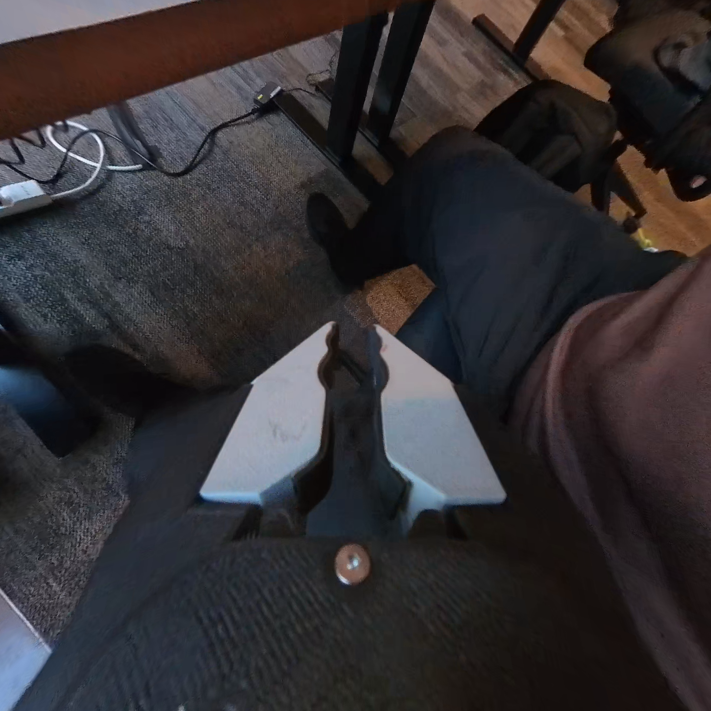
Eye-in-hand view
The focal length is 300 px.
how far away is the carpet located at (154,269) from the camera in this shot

Around 775mm.

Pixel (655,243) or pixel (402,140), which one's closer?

Pixel (402,140).

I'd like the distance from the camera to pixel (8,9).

Around 125mm.

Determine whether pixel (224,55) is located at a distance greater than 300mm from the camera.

No.

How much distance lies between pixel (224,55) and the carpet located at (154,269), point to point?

Around 744mm.

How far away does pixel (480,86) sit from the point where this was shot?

Around 1340mm.

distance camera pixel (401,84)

Around 901mm.

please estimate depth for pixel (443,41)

Around 1360mm.

